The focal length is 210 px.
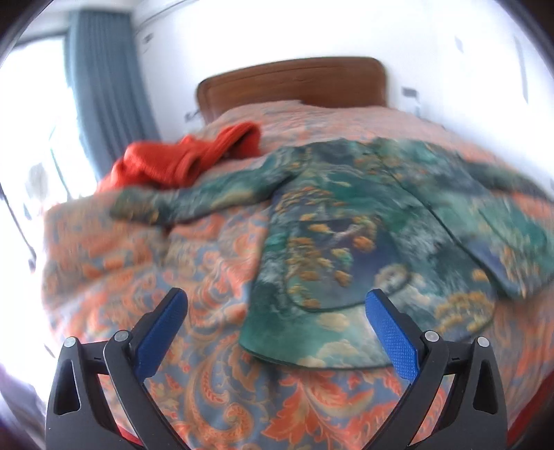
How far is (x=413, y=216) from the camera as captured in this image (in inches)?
10.18

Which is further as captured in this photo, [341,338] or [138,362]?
[341,338]

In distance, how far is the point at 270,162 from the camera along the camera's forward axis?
50.0 cm

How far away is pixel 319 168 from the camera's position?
0.437 meters

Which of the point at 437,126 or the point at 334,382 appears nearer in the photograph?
the point at 334,382

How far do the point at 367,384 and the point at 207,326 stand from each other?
170mm

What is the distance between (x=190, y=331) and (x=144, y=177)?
1.678ft

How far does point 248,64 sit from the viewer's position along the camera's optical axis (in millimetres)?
1555

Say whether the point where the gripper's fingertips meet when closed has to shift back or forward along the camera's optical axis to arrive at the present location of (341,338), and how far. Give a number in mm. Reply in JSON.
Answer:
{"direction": "forward", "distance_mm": 28}

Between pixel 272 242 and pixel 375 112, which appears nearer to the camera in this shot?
pixel 272 242

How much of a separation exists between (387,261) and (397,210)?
0.109 meters

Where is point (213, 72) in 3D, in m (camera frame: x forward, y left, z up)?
(1.602, 0.597, 1.517)

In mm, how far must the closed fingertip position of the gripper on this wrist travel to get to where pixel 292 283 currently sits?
87

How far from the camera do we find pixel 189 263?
0.292 metres

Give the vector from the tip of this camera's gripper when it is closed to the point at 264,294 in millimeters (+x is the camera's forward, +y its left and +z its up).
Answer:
(78, 10, -30)

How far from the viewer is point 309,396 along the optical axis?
0.141 meters

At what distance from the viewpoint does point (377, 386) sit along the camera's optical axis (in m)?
0.127

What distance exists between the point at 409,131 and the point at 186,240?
1051 mm

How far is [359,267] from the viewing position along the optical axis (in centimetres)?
20.9

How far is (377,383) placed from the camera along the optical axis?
12.9 centimetres

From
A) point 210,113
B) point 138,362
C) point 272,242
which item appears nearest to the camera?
point 138,362

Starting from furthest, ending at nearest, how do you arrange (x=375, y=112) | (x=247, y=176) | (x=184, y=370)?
1. (x=375, y=112)
2. (x=247, y=176)
3. (x=184, y=370)

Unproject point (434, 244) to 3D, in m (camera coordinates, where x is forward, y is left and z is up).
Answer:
(0.205, -0.191, -0.018)

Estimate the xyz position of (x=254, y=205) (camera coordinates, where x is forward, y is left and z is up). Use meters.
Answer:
(0.400, 0.038, 0.045)

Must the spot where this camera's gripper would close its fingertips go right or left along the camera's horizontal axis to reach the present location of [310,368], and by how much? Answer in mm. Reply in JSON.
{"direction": "right", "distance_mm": 30}

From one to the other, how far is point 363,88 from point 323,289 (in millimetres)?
2001

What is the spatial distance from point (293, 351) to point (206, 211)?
305 mm
